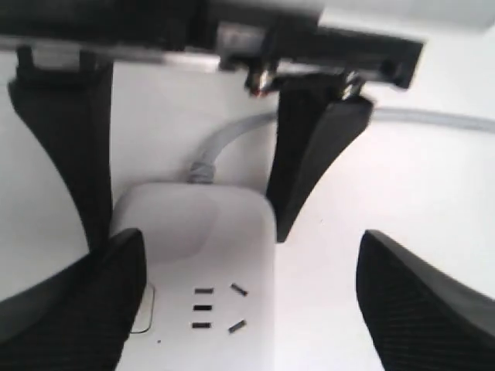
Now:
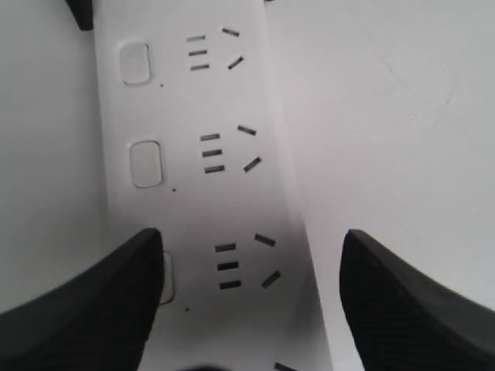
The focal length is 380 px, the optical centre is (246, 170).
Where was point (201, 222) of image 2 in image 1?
out of view
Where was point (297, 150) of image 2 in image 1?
out of view
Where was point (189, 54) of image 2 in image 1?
[195, 305]
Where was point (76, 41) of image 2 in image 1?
[77, 234]
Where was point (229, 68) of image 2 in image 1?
[232, 328]
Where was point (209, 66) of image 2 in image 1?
[213, 322]
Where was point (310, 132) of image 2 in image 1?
out of view
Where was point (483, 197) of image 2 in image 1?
out of view
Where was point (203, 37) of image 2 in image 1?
[213, 288]
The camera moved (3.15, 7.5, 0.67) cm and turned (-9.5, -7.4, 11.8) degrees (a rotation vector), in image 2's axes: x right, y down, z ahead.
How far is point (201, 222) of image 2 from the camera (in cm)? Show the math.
Same point in image 1: out of view, so can't triangulate
Estimated depth ≈ 13.9 cm
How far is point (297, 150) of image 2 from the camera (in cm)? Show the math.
Same point in image 1: out of view, so can't triangulate
Estimated depth ≈ 17.1 cm
